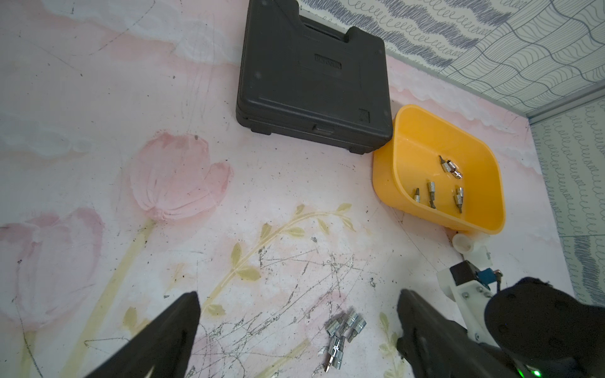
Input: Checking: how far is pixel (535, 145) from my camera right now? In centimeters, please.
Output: The camera is 65.9 cm from pixel (535, 145).
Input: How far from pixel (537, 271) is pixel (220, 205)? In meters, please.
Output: My estimate is 0.672 m.
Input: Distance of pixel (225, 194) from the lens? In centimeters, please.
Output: Its depth is about 27.4 cm.
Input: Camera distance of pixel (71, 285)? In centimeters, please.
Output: It's 20.3 cm away.
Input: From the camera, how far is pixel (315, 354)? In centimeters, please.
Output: Estimated at 26.6 cm.
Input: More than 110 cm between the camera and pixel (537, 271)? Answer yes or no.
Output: no
